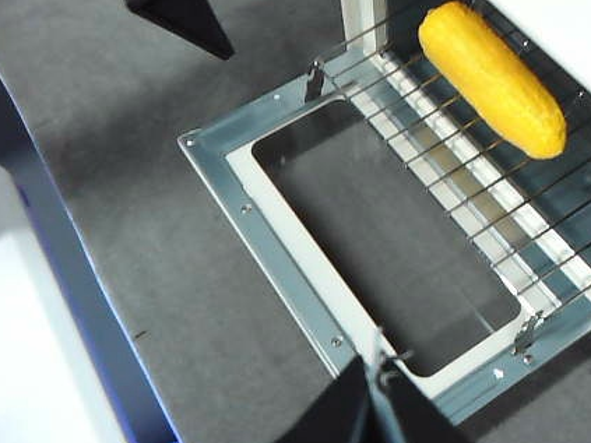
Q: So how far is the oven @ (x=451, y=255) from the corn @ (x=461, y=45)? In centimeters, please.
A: I'd say 15.0 cm.
